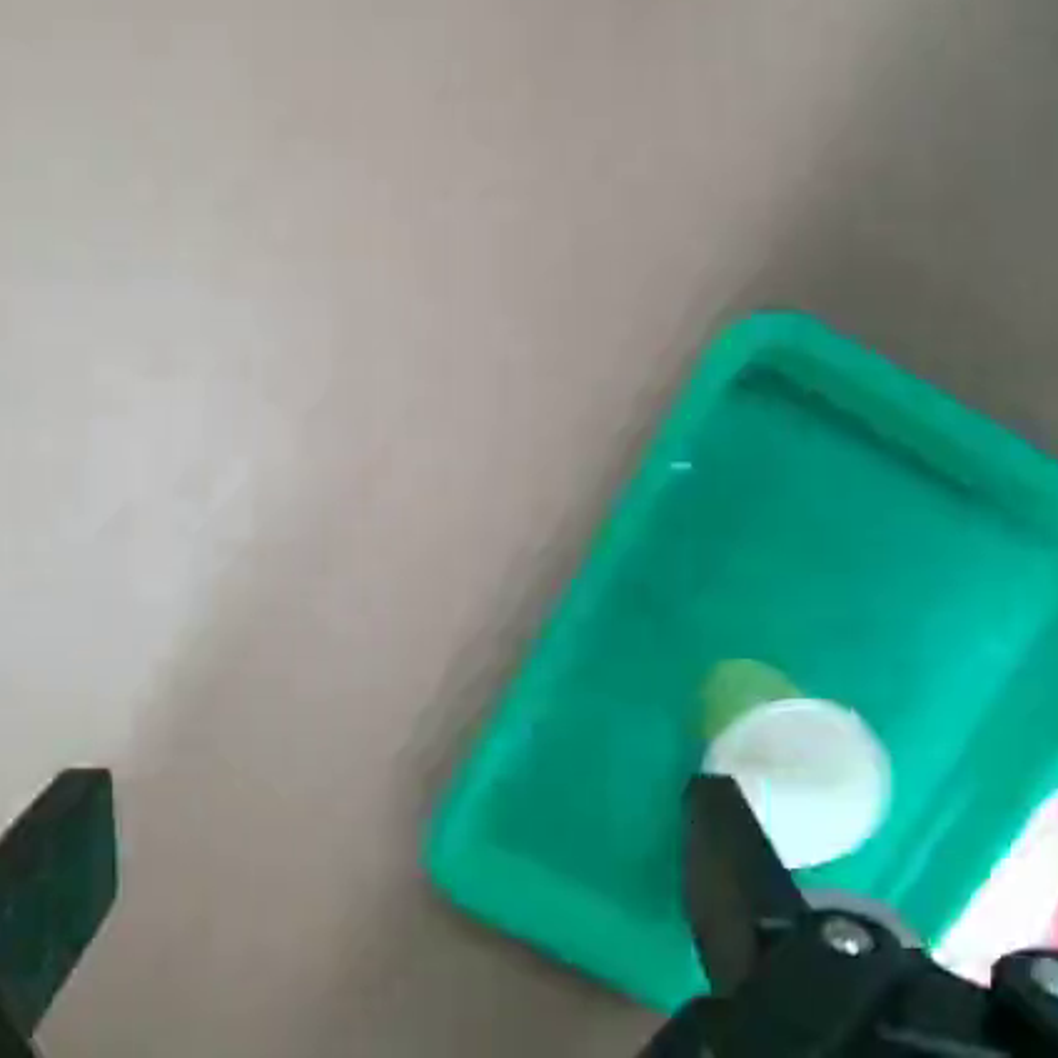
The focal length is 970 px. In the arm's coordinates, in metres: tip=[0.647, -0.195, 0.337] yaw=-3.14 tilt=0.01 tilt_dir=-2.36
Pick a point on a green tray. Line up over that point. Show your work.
Green tray: at (827, 520)
Where the gripper would land: (447, 495)
Error right in the picture: about 0.181 m
Error up in the picture: about -0.009 m
Picture right, in the arm's axes = (cos(yaw), sin(yaw)) = (cos(-3.14), sin(-3.14)) = (-1.000, -0.002)
Picture up, in the arm's axes = (-sin(yaw), cos(yaw)) = (0.002, -1.000)
Move = error right * picture right + error up * picture up = 0.181 * (-1.000, -0.002) + (-0.009) * (0.002, -1.000) = (-0.181, 0.009) m
Goal = tip + move = (0.647, -0.195) + (-0.181, 0.009) = (0.466, -0.186) m
Distance to move = sqrt((-0.181)^2 + 0.009^2) = 0.181 m
Already lined up (within 0.02 m)? 0.181 >= 0.02, so no
